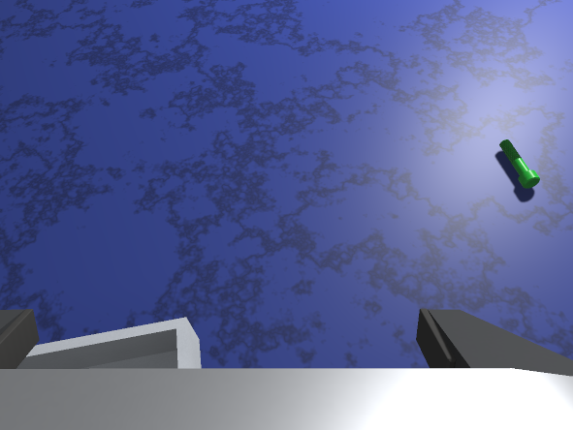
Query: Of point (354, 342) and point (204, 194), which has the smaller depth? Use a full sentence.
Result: Looking at point (354, 342) and point (204, 194), the camera sits closer to point (354, 342).
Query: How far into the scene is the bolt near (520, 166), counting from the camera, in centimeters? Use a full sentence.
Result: Measured from the camera, the bolt near (520, 166) is 25.3 centimeters away.
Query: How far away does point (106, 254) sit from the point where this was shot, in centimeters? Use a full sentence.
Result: Point (106, 254) appears at a camera distance of 24.2 centimeters.
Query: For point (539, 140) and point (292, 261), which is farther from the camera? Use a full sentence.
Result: Of point (539, 140) and point (292, 261), the one farther from the camera is point (539, 140).
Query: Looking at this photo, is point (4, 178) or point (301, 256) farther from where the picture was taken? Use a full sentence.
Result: In this photo, of point (4, 178) and point (301, 256), the more distant one is point (4, 178).
